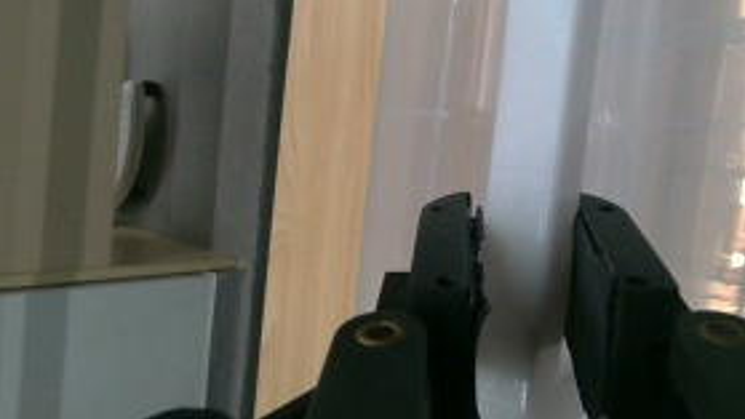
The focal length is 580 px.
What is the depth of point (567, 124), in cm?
10.2
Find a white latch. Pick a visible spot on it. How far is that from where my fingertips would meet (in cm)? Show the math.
Where the fingertips would meet: at (509, 245), depth ≈ 11.4 cm
White latch: at (532, 180), depth ≈ 10.4 cm
Ahead = object depth − fingertip depth = 10.4 − 11.4 = -1.0 cm
Right of the fingertips ≈ 0.3 cm
Down from the fingertips ≈ -1.2 cm
Straight-line distance = √(ahead² + right² + down²) = √((-1.0)² + 0.3² + (-1.2)²) = 1.6 cm
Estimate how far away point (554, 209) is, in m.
0.101
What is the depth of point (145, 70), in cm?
183.3
